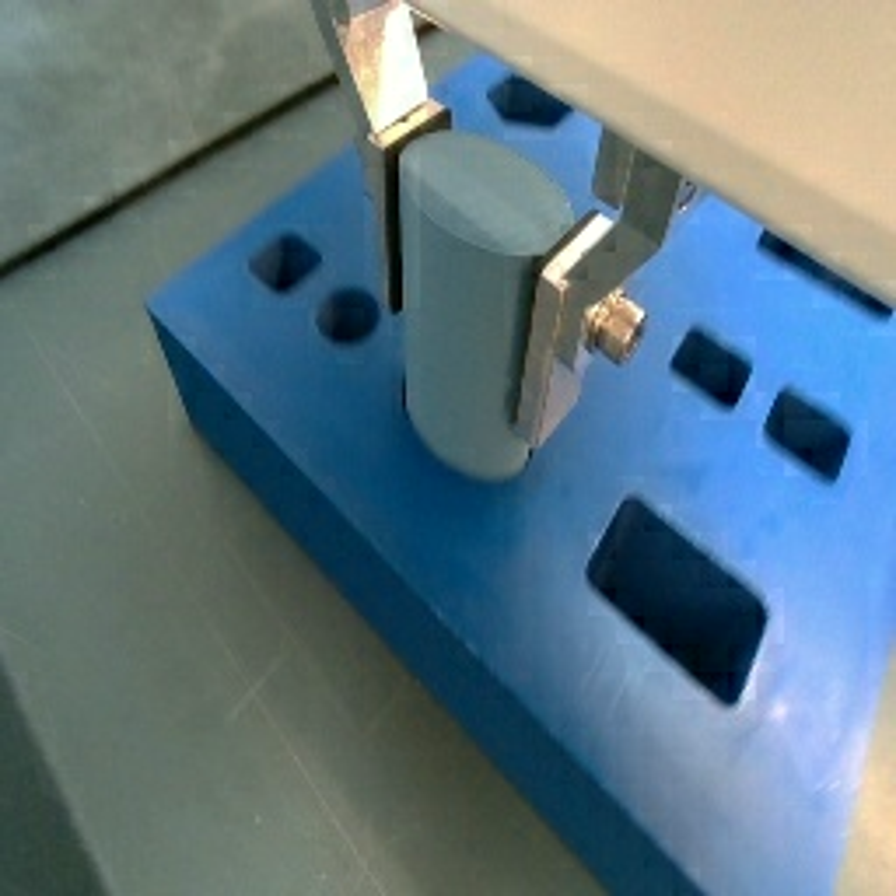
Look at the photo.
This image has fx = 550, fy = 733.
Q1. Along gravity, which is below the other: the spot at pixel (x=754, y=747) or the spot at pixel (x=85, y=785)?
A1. the spot at pixel (x=85, y=785)

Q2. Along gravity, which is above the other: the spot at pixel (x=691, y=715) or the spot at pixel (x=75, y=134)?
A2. the spot at pixel (x=691, y=715)

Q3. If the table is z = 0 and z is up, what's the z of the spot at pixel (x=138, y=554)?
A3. 0 mm

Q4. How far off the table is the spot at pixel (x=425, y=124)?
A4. 113 mm

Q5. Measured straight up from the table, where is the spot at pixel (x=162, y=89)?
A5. 27 mm

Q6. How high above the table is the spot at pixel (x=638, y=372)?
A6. 47 mm

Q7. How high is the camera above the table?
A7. 182 mm

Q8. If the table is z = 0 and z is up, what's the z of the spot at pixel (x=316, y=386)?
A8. 48 mm

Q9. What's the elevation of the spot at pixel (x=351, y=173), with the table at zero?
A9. 48 mm

